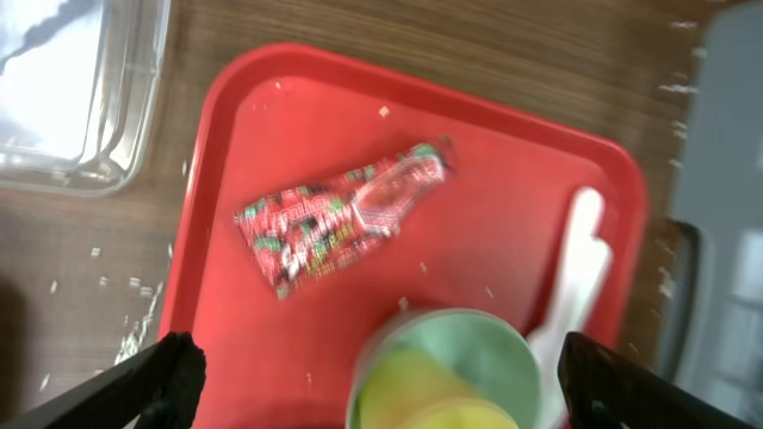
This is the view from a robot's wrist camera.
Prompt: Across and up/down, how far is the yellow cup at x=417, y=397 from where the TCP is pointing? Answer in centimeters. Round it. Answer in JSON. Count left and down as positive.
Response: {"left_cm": -2, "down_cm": 8}

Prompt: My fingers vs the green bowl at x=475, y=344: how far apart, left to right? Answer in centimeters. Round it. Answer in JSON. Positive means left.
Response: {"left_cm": -6}

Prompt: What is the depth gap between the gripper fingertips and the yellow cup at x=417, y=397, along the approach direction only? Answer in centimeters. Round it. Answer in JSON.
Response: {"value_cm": 5}

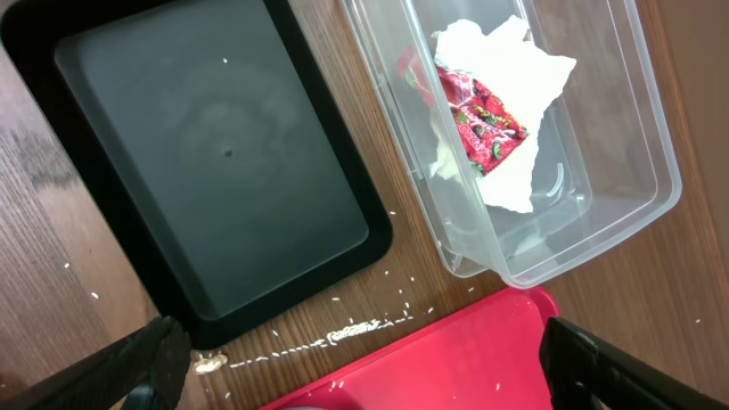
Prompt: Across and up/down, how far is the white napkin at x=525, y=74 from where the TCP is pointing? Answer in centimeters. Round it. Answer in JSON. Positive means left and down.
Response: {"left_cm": -15, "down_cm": -3}

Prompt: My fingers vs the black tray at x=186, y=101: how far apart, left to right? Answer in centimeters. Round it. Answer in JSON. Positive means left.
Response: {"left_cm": 15}

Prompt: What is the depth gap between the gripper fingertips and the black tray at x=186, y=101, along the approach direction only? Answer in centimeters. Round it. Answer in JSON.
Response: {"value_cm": 24}

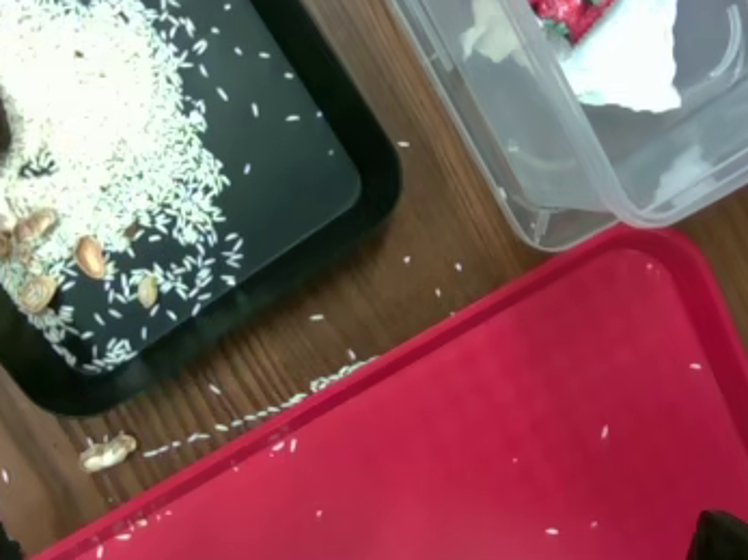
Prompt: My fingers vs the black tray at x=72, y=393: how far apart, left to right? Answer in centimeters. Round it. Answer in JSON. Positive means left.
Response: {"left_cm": 13}

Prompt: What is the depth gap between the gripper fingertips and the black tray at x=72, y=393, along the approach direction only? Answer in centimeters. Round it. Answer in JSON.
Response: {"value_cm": 20}

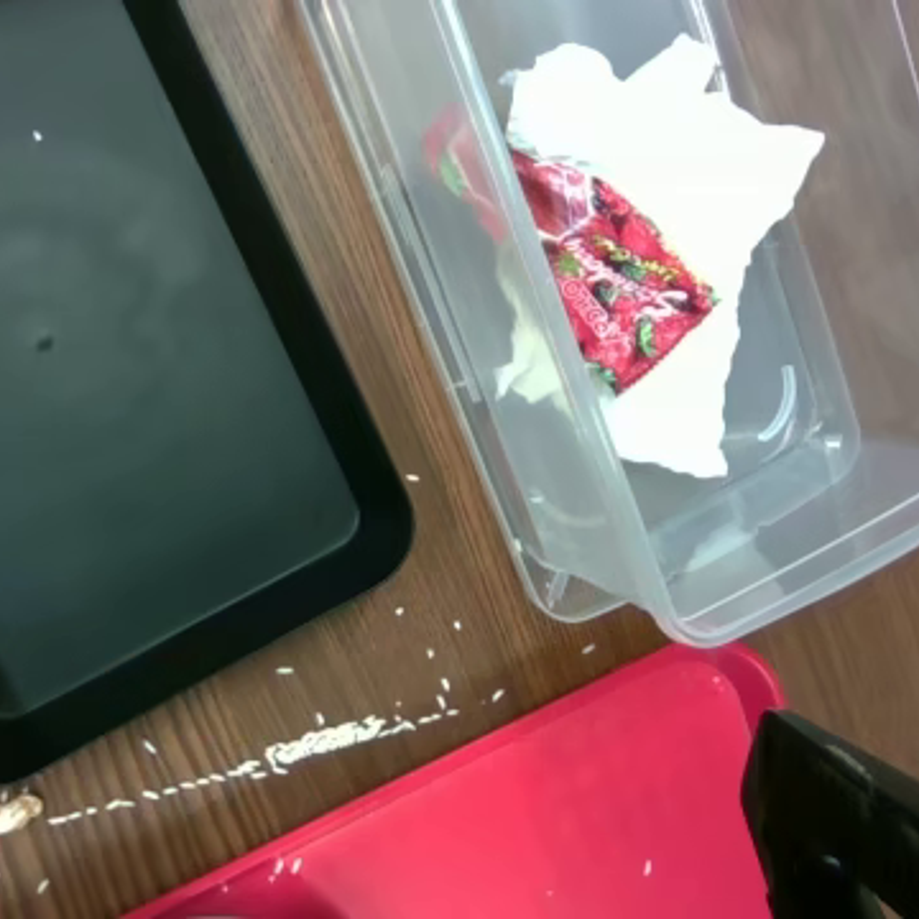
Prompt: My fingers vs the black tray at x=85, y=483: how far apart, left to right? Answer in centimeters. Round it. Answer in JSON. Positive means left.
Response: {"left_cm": 10}

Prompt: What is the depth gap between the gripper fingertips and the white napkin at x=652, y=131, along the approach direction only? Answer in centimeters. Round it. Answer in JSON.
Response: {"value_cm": 29}

